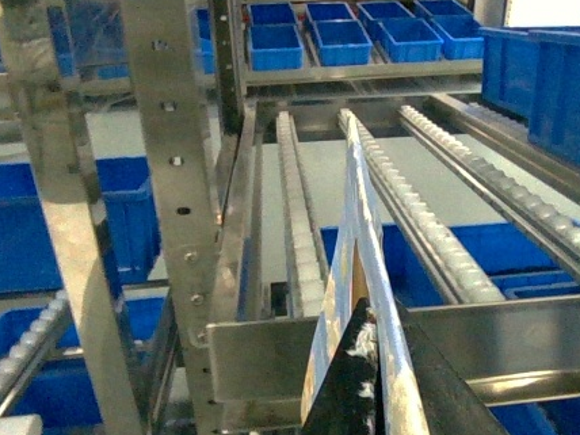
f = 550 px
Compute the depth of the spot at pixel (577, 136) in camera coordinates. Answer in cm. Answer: 71.6cm
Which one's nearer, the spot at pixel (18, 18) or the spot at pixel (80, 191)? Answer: the spot at pixel (18, 18)
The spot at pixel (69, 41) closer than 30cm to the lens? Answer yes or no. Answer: no
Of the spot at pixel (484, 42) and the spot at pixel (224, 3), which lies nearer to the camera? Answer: the spot at pixel (224, 3)
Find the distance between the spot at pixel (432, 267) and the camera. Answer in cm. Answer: 58.2cm
